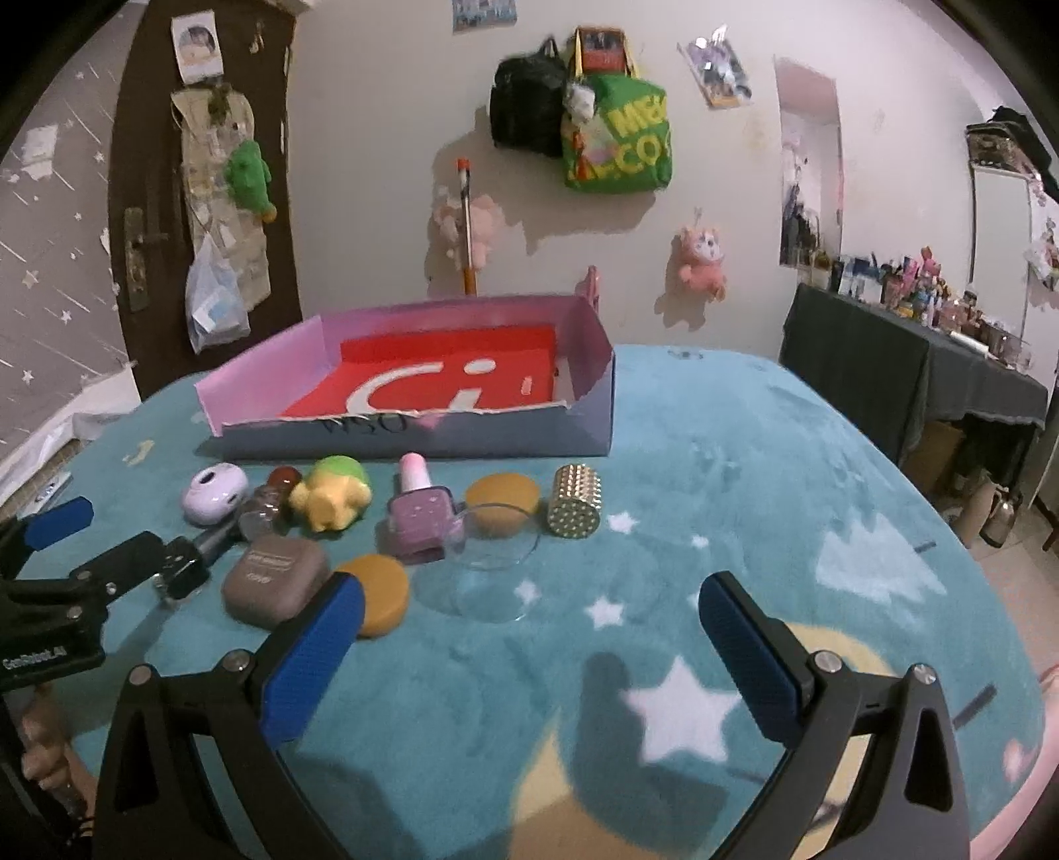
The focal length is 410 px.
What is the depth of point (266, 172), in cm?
77.3
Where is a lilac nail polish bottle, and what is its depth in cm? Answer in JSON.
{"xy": [421, 515], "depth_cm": 18.6}
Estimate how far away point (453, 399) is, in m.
0.34
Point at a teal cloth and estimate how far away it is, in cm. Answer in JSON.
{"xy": [729, 467], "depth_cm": 24.1}
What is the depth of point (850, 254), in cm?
104.5
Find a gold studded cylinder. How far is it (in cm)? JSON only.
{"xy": [575, 506], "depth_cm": 18.7}
